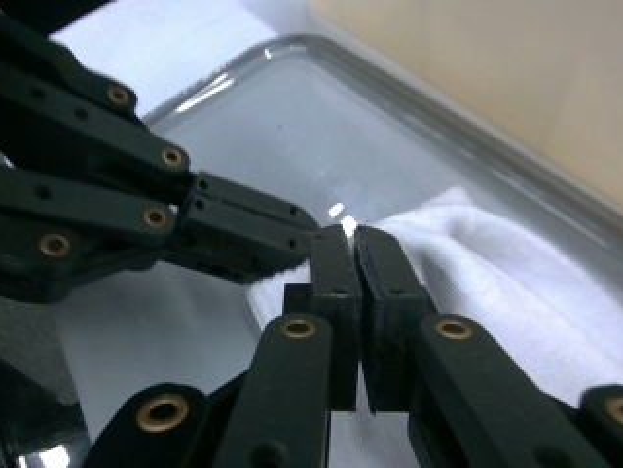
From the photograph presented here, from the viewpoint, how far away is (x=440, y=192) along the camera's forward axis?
157mm

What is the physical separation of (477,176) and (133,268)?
0.12m

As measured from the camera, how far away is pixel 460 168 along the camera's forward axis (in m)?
0.16

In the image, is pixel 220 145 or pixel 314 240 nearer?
pixel 314 240

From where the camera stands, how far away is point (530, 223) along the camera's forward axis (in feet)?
0.47

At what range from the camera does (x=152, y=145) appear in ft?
0.37

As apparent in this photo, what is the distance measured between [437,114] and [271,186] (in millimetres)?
75

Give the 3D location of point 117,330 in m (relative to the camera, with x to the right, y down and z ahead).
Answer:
(-0.069, 0.034, 0.150)

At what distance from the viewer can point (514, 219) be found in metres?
0.14

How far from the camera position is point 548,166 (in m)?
0.15

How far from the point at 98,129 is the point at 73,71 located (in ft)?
0.07

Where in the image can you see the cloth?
(505,283)

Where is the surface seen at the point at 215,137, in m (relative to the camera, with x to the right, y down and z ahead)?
(-0.044, -0.044, 0.194)

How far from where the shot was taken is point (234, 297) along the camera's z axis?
149 mm

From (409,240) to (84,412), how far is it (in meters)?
0.12

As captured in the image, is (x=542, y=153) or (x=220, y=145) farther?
(x=220, y=145)

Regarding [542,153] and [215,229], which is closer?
[215,229]

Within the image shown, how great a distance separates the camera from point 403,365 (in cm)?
7.4
